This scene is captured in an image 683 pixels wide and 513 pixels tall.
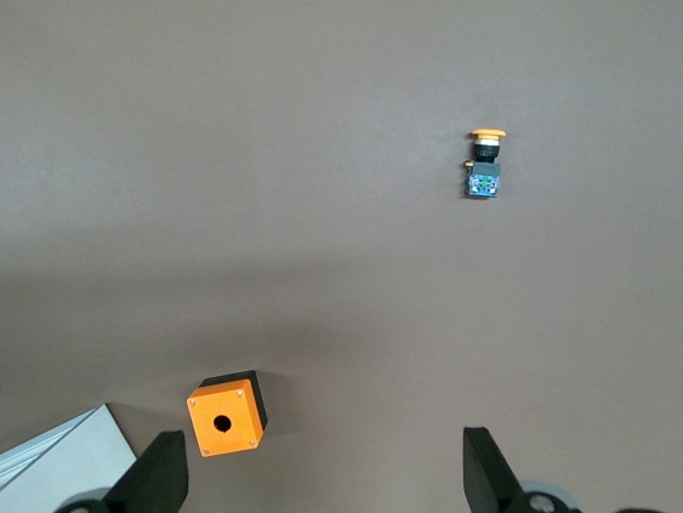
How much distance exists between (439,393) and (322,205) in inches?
11.39

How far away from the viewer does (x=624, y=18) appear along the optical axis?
535 mm

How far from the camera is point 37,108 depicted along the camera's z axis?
0.588 m

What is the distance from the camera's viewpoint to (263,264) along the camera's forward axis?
60.0 centimetres

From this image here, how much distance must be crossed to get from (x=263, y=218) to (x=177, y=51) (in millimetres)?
223

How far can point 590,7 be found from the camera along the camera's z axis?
0.536 meters

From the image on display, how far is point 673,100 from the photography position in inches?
21.43

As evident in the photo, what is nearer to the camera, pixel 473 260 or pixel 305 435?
pixel 473 260

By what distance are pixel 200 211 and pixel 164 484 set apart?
49.4cm

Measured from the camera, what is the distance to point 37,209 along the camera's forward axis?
0.606 meters

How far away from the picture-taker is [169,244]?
1.978ft

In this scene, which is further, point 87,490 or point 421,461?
point 421,461

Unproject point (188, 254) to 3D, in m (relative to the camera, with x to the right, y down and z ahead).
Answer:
(-0.194, -0.003, 0.603)

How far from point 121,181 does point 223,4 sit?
247 mm

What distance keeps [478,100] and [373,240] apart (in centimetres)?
21.0

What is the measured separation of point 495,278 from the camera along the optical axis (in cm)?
58.6

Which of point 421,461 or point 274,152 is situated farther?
point 421,461

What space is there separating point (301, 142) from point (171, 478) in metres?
0.483

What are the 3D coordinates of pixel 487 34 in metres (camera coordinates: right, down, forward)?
(0.170, -0.260, 0.546)

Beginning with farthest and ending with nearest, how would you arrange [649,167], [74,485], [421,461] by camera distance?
[421,461] > [649,167] > [74,485]

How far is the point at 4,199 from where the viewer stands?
0.606 meters

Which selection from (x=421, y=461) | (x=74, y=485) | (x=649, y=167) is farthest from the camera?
(x=421, y=461)

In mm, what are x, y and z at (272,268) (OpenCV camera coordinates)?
(-87, 16, 600)
